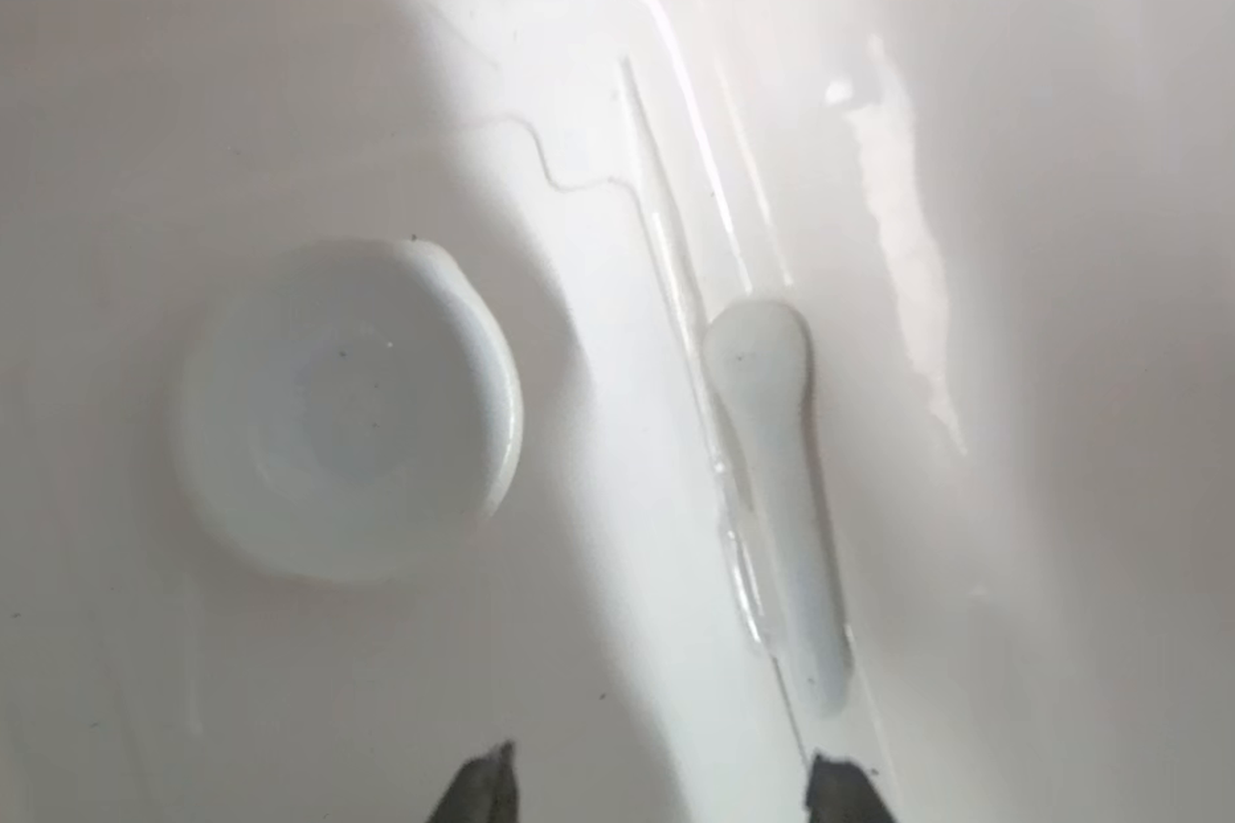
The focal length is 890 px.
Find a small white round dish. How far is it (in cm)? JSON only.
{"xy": [295, 491], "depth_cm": 19.5}
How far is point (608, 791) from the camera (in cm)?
21.4
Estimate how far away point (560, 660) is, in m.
0.213
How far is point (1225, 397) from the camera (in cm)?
12.5
